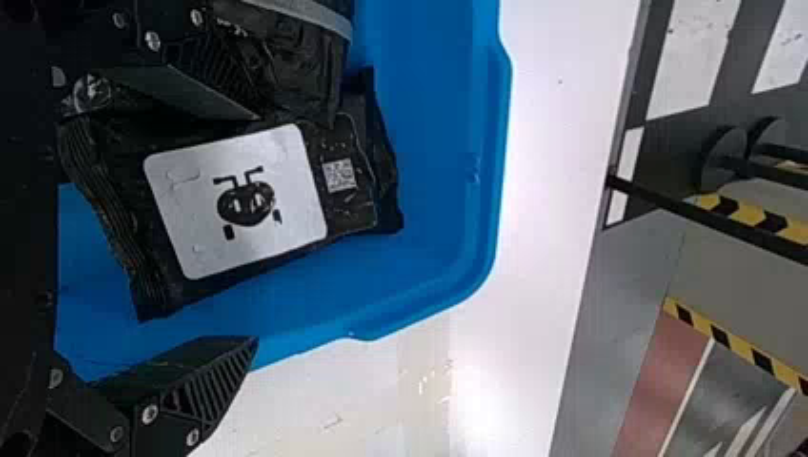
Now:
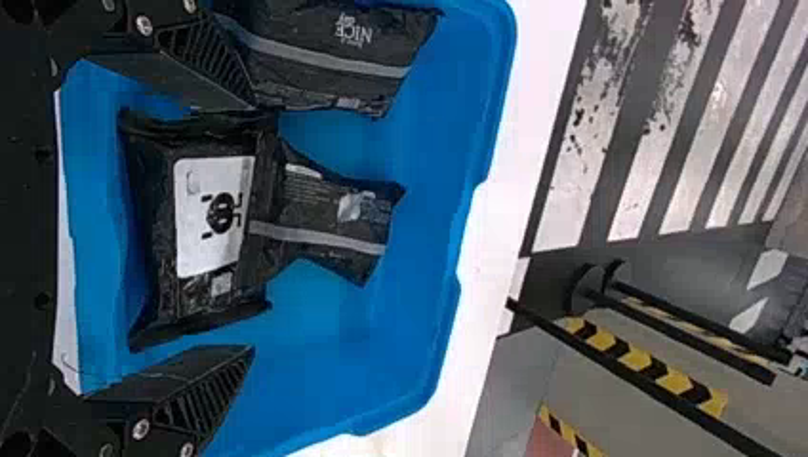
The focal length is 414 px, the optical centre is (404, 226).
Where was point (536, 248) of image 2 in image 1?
[652, 113]
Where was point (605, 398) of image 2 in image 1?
[750, 283]
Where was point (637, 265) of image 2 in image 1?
[795, 121]
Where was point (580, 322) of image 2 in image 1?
[714, 200]
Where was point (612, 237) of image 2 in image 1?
[761, 85]
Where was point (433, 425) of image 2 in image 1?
[518, 321]
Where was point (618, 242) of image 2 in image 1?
[769, 92]
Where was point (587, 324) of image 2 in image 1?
[725, 200]
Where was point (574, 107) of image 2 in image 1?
out of view
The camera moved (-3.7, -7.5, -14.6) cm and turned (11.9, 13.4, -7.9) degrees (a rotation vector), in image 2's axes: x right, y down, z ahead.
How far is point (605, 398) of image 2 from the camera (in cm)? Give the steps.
In image 1: (750, 283)
Lens distortion: small
Corrected for the turn = (750, 283) rotated by (-11.9, -13.4, 7.9) degrees = (609, 397)
Disparity in x = 609 - 605 = 4 px, too small to triangulate
Depth by eye ≈ 225.3 cm
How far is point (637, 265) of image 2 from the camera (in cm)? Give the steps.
In image 1: (795, 121)
Lens distortion: small
Corrected for the turn = (795, 121) rotated by (-11.9, -13.4, 7.9) degrees = (642, 258)
Disparity in y = 258 - 265 = -7 px, too small to triangulate
Depth by eye ≈ 279.2 cm
